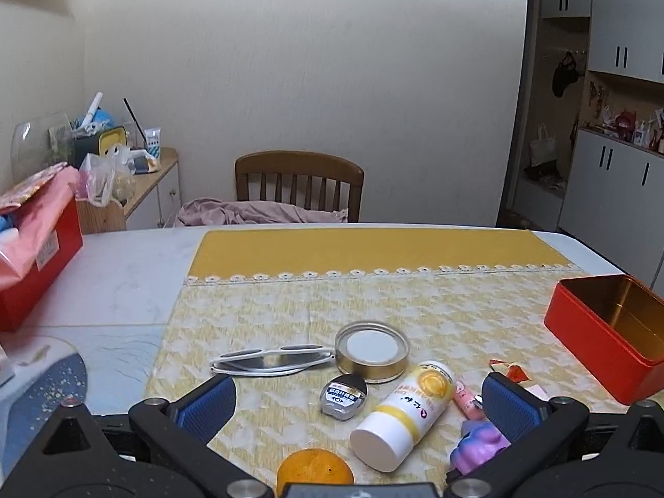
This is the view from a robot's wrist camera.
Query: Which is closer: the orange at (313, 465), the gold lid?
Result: orange
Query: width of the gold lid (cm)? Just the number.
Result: 7.6
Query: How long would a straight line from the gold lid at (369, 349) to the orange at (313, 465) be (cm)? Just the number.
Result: 17.2
